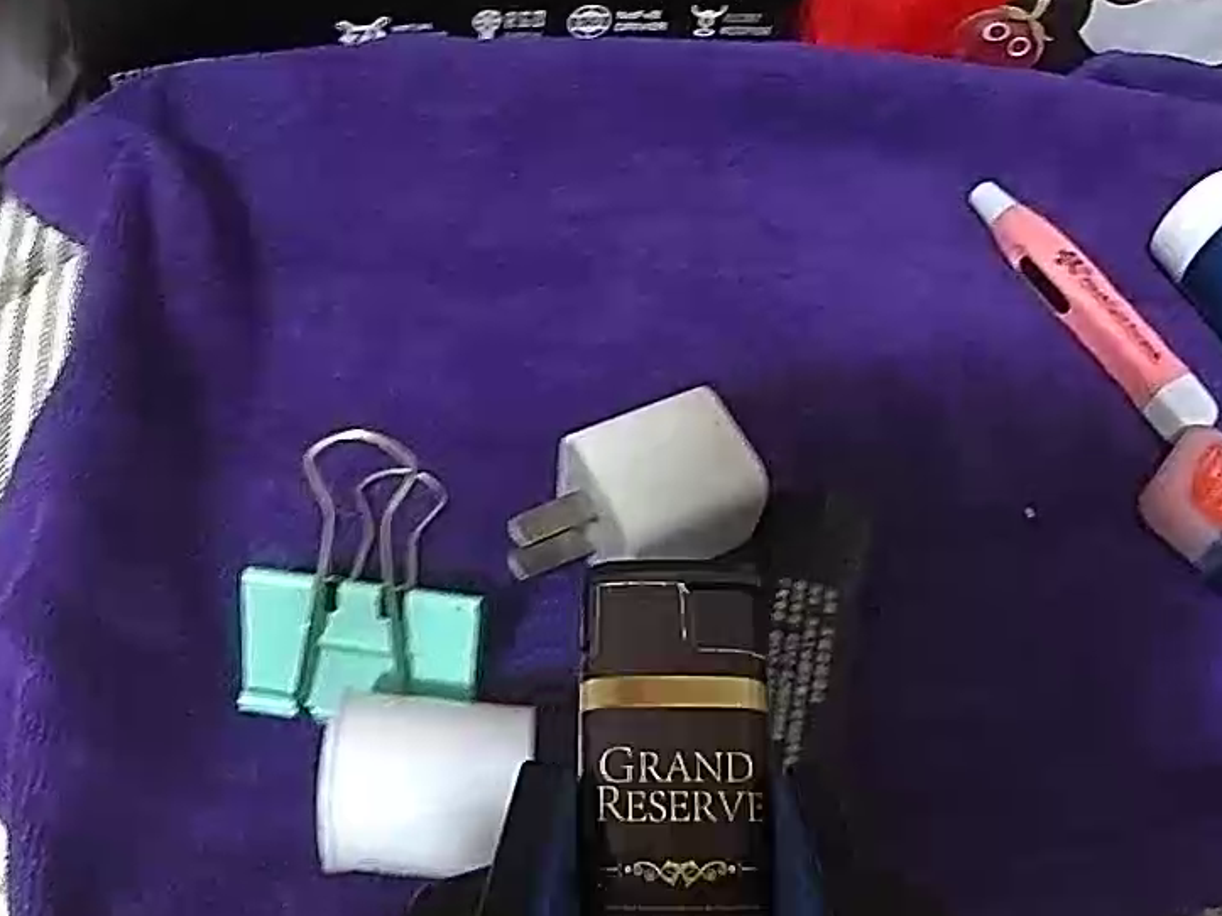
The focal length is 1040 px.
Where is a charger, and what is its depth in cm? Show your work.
Pixel: (665, 480)
Opposite edges: (511, 544), (754, 454)
Size in pixels = sqrt((754 - 511)^2 + (544 - 454)^2) = 259 px
Physical size ≈ 4.5 cm
Depth = focal length * physical size / size in pixels = 1040 * 4.5 / 259 = 18.1 cm
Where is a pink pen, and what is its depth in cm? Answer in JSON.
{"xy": [1096, 313], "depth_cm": 24.3}
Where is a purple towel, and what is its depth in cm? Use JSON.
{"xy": [477, 252], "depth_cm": 23.2}
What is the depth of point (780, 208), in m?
0.254
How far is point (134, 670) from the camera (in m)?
0.154
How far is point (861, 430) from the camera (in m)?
0.225
